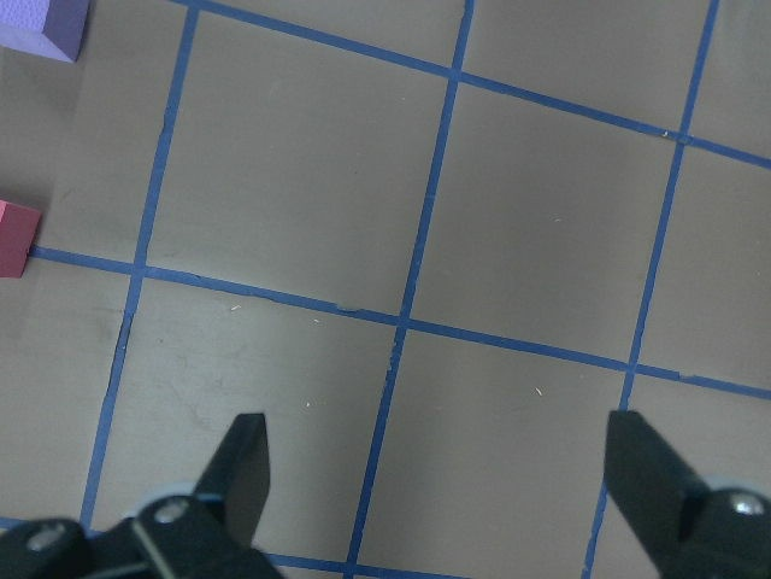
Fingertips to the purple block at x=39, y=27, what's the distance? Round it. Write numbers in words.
Forty-five centimetres.

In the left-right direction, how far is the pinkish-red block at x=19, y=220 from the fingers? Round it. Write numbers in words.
Thirty-two centimetres left.

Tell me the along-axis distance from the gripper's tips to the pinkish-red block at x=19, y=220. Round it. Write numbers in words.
Twenty-nine centimetres.

